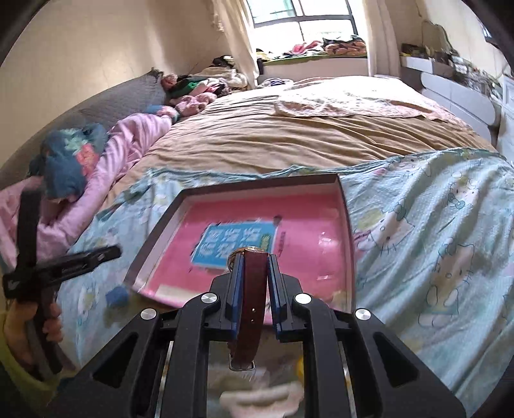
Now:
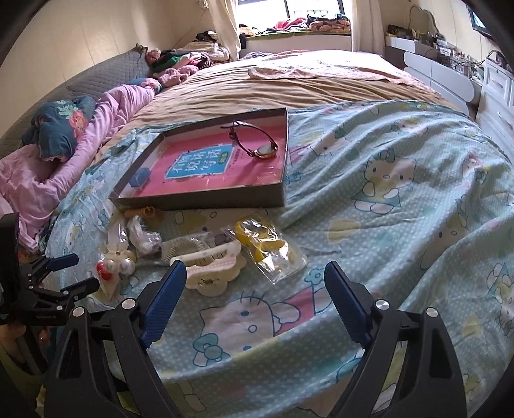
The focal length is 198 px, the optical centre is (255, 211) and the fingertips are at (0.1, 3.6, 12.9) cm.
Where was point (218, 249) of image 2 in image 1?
[279, 392]
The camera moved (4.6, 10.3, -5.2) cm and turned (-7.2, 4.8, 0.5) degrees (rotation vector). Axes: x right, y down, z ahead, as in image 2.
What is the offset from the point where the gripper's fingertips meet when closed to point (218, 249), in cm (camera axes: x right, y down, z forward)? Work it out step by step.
Match in image 1: (279, 392)
Lens distortion: too large to triangulate
Estimated depth ≈ 18.8 cm
Right of the camera = (x - centre x) · depth / focal length = (218 - 255) · 18.8 / 198 = -3.5 cm
Down from the camera = (y - centre y) · depth / focal length = (249 - 211) · 18.8 / 198 = 3.6 cm
From the fingertips = (right, down, depth) - fingertips = (-3.5, 3.6, 18.8) - (0.1, 3.6, 12.9) = (-3.6, 0.0, 5.9) cm
Is that point where the fingertips would close? no
